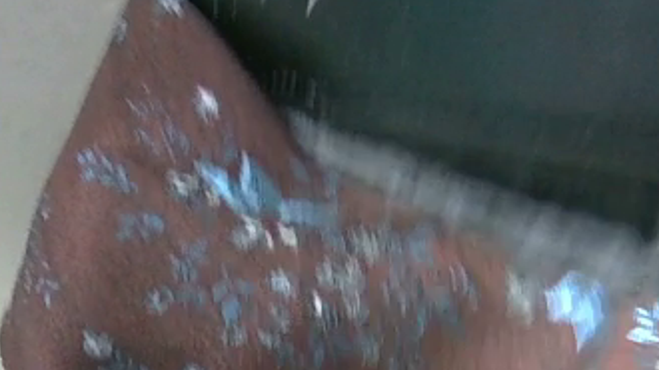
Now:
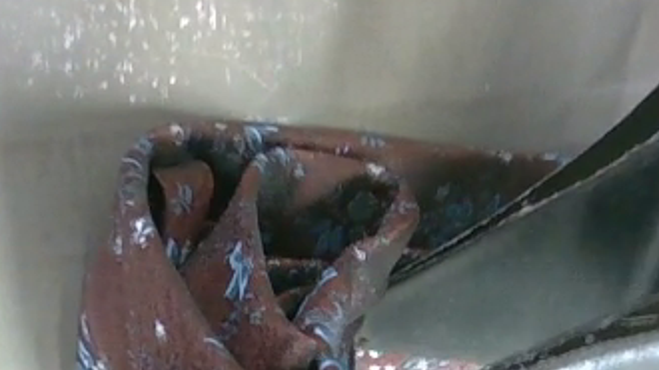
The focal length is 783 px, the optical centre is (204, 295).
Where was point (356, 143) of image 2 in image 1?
hidden
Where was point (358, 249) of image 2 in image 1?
moved
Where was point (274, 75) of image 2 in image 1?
out of view
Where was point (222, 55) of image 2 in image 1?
out of view
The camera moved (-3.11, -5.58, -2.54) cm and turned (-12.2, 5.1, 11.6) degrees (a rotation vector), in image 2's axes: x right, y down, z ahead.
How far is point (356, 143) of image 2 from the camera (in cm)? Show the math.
Same point in image 1: hidden, so can't triangulate
Depth by eye ≈ 16.8 cm
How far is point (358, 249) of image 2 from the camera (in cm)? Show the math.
Same point in image 1: it moved, so can't triangulate
Depth by eye ≈ 13.2 cm
